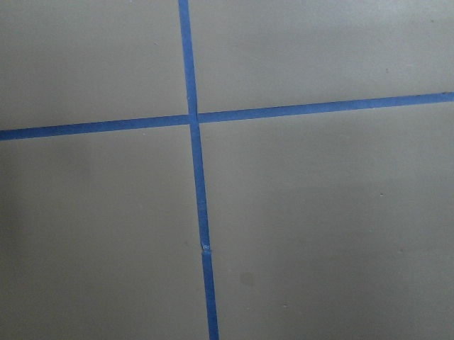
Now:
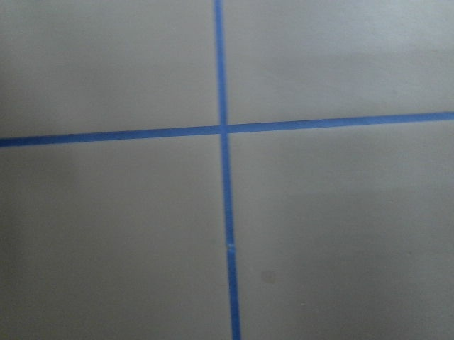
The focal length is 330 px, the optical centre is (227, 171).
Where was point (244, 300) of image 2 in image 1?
[222, 304]
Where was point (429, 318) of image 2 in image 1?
[419, 316]
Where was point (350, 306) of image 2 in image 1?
[335, 306]
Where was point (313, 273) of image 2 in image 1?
[295, 274]
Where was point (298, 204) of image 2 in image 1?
[279, 200]
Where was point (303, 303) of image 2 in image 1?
[285, 305]
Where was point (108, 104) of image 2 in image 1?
[61, 93]
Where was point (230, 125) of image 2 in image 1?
[201, 114]
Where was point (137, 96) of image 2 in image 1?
[93, 83]
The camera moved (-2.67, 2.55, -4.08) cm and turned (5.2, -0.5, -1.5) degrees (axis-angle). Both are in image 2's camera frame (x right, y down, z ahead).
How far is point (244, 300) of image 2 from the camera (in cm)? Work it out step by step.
In image 1: (222, 304)
Lens distortion: small
Corrected for the turn = (222, 304) rotated by (-5.2, 0.5, 1.5) degrees = (221, 340)
Shift in y = 340 − 300 = 40 px
Pixels from centre = 340 − 171 = 169 px
Depth = (focal length × move down − pixels from centre × move ahead) ÷ shift = (330 × 2.55 − 169 × (-4.08)) ÷ 40 = (841.5 − (-689.52)) ÷ 40 = 1531.02 ÷ 40 = 38.3 cm
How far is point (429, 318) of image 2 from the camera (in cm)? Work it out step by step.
In image 1: (419, 316)
Lens distortion: small
Corrected for the turn = (419, 316) rotated by (-5.2, 0.5, 1.5) degrees = (428, 360)
Shift in y = 360 − 318 = 42 px
Pixels from centre = 360 − 171 = 189 px
Depth = (focal length × move down − pixels from centre × move ahead) ÷ shift = (330 × 2.55 − 189 × (-4.08)) ÷ 42 = (841.5 − (-771.12)) ÷ 42 = 1612.62 ÷ 42 = 38.4 cm
